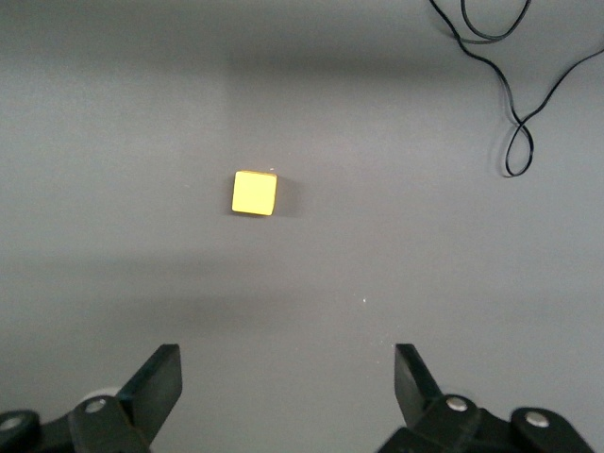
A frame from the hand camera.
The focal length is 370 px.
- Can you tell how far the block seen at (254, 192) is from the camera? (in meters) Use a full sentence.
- Seen from the camera, the block seen at (254, 192) lies at a depth of 0.460 m.
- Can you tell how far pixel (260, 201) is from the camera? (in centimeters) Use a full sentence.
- From the lens, pixel (260, 201) is about 46.2 cm away.
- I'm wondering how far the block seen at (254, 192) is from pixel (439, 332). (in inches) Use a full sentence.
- Measured point to point, pixel (439, 332) and the block seen at (254, 192) are 13.8 in apart.
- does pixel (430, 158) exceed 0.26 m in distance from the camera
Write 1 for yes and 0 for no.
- 1
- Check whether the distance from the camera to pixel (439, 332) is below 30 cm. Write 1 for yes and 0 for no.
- 0
